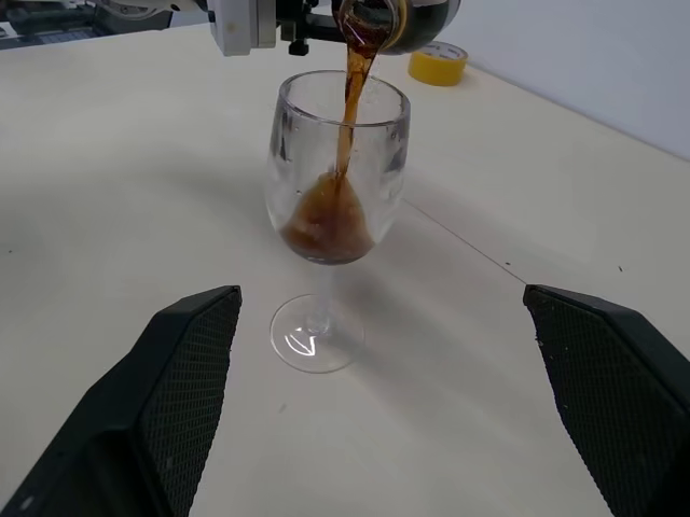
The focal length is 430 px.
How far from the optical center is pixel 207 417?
80 mm

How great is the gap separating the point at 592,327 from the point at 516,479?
193 mm

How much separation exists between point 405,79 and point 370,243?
1.709 feet

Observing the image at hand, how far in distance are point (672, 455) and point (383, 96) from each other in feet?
0.578

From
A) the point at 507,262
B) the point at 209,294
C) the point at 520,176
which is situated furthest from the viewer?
the point at 520,176

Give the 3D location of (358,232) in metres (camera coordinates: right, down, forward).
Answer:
(0.010, -0.013, 0.211)

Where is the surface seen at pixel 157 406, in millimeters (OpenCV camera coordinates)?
(-26, 21, 61)

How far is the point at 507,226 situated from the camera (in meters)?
0.405

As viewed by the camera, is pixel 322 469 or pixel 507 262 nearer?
pixel 322 469

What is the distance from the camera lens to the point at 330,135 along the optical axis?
17.8 cm

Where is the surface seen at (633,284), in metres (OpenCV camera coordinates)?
(0.254, 0.023, 0.364)

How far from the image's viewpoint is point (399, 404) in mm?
256

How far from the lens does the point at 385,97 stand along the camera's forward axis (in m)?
0.200

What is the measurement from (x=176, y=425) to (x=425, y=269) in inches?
11.66

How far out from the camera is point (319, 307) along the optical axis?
0.996 feet

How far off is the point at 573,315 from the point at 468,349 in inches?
8.68

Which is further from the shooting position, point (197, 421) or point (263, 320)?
point (263, 320)

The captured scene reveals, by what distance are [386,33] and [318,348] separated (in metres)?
0.188

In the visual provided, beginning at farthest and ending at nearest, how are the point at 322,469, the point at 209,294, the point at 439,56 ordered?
the point at 439,56
the point at 322,469
the point at 209,294

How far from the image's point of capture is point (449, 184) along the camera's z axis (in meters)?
0.447

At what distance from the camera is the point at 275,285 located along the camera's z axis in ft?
1.028

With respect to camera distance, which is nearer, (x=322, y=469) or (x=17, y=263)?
(x=322, y=469)

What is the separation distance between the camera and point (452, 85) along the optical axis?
0.665 metres
